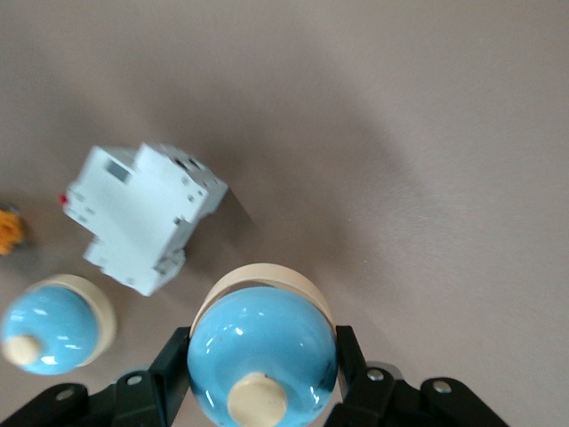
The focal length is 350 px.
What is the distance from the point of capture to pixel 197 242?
0.22 meters

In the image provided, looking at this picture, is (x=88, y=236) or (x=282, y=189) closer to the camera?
(x=282, y=189)

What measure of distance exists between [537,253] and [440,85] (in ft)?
0.36

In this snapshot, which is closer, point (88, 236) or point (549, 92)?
point (549, 92)

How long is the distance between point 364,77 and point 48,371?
0.858 feet

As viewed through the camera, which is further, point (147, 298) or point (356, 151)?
point (147, 298)

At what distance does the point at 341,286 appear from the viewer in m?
0.21

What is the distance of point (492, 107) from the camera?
18.3 cm

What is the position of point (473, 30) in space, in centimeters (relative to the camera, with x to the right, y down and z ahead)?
(9.8, -9.6, 17.8)

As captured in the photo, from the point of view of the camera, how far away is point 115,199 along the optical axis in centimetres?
18.6

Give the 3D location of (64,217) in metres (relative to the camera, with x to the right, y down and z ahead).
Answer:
(-0.151, 0.002, 0.233)

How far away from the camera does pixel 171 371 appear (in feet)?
0.41

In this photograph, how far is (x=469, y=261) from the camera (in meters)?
0.20

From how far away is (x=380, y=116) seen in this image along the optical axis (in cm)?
19.2

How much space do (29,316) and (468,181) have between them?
0.27 m

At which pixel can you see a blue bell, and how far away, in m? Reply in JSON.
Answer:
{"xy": [262, 351], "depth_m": 0.115}

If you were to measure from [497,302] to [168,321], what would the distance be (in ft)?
0.68

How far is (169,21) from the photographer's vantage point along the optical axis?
0.657ft
